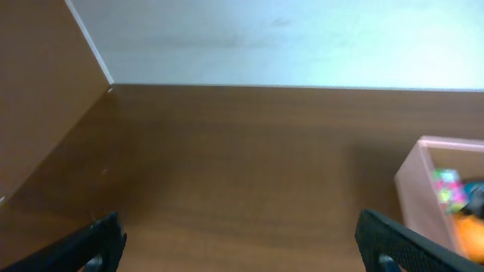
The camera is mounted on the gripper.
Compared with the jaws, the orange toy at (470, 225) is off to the right.
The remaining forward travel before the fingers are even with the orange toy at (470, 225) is 6 inches.
